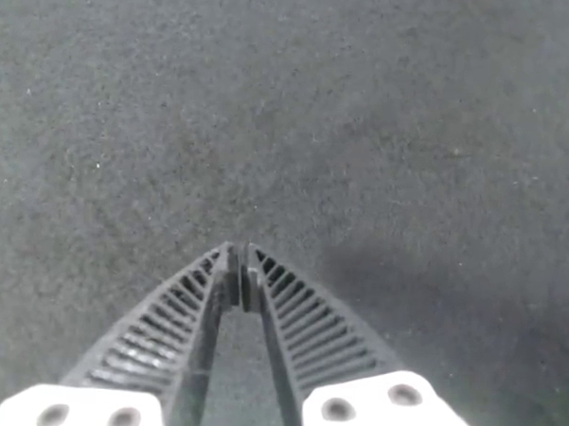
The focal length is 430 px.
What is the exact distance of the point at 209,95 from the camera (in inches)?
6.73

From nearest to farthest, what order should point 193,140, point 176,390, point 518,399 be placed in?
point 176,390, point 518,399, point 193,140

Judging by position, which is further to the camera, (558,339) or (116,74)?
(116,74)

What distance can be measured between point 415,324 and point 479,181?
0.181 ft

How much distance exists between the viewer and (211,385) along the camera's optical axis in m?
0.157

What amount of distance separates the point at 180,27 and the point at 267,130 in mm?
59

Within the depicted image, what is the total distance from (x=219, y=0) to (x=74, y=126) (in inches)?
3.14

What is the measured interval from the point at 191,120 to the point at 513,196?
12.2 cm

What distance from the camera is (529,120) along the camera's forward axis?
15.5cm

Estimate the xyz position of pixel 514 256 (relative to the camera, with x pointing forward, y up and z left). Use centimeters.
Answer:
(15.0, -1.5, -7.8)

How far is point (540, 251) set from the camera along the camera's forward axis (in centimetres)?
14.9

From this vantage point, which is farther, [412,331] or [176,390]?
[412,331]

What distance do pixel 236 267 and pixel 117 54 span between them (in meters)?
0.113

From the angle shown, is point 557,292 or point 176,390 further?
point 557,292

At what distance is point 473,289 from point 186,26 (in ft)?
0.492

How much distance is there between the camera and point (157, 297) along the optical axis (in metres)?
0.103

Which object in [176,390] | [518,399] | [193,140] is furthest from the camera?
[193,140]

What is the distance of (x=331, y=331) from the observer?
95 mm

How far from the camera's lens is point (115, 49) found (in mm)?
179

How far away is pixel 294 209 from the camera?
0.161 metres

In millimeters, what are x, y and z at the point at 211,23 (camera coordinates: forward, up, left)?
(175, 78, 30)

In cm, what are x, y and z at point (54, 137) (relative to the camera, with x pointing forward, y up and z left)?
(17.7, 3.1, 9.6)

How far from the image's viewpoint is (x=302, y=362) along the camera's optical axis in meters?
0.089
